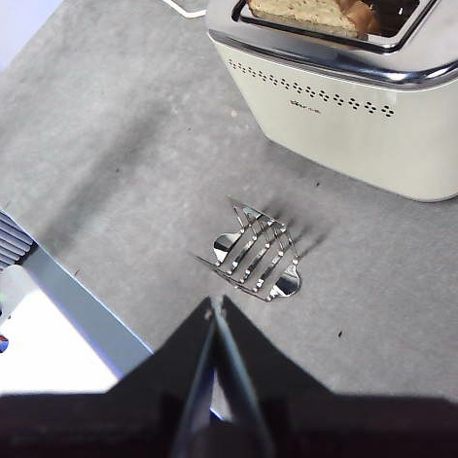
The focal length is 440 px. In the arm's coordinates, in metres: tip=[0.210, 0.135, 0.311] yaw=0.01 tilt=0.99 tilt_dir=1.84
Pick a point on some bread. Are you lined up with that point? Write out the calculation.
Bread: at (337, 13)
Going straight down, the gripper lands at: (349, 445)
Error right in the image ≈ 0.056 m, ignoring height (the point only appears left of the landing spot because of the viewpoint)
Error up in the image ≈ 0.250 m
Image right, in the arm's axes = (cos(yaw), sin(yaw)) = (cos(0.01), sin(0.01)) = (1.000, 0.010)
Image up, in the arm's axes = (-sin(yaw), cos(yaw)) = (-0.010, 1.000)
Move = error right × image right + error up × image up = 0.056 × (1.000, 0.010) + 0.250 × (-0.010, 1.000) = (0.053, 0.251) m
Target = tip + move = (0.210, 0.135) + (0.053, 0.251) = (0.263, 0.386) m
Distance to move = √(0.053² + 0.251²) = 0.257 m
Lined up (within 0.02 m)? 0.257 ≥ 0.02, so no
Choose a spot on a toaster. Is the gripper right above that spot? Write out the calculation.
Toaster: at (408, 108)
Going straight down, the gripper lands at: (349, 445)
Error right in the image ≈ 0.089 m
Error up in the image ≈ 0.189 m
Image right, in the arm's axes = (cos(yaw), sin(yaw)) = (cos(0.01), sin(0.01)) = (1.000, 0.010)
Image up, in the arm's axes = (-sin(yaw), cos(yaw)) = (-0.010, 1.000)
Move = error right × image right + error up × image up = 0.089 × (1.000, 0.010) + 0.189 × (-0.010, 1.000) = (0.087, 0.190) m
Target = tip + move = (0.210, 0.135) + (0.087, 0.190) = (0.297, 0.325) m
Distance to move = √(0.087² + 0.190²) = 0.209 m
Lined up (within 0.02 m)? 0.209 ≥ 0.02, so no
